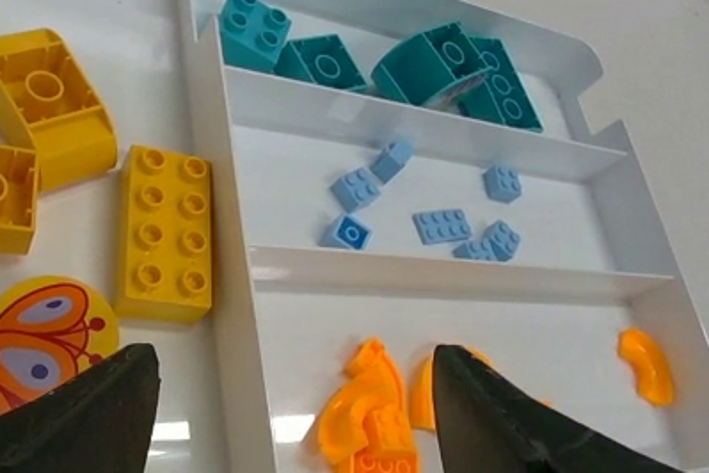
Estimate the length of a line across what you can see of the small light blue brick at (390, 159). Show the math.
Real span ≈ 2.2 cm
Edges: (376, 175), (408, 142)
Span in pixels = √((408 - 376)² + (175 - 142)²) = 46 px
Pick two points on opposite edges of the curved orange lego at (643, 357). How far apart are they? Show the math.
Real span ≈ 4.4 cm
Edges: (630, 330), (665, 403)
Span in pixels = √((665 - 630)² + (403 - 330)²) = 81 px
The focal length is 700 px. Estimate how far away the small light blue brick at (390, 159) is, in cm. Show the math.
Distance = focal length × real span / span in pixels = 700 × 2.2 / 46 = 33.5 cm
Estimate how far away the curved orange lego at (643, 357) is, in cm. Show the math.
Distance = focal length × real span / span in pixels = 700 × 4.4 / 81 = 38.0 cm
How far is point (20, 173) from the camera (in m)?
0.24
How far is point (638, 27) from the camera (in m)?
0.57
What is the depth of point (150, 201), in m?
0.25
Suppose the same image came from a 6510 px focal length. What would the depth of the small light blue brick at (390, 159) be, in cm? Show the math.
Distance = focal length × real span / span in pixels = 6510 × 2.2 / 46 = 311.3 cm
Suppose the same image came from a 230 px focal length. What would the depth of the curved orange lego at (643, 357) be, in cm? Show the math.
Distance = focal length × real span / span in pixels = 230 × 4.4 / 81 = 12.5 cm
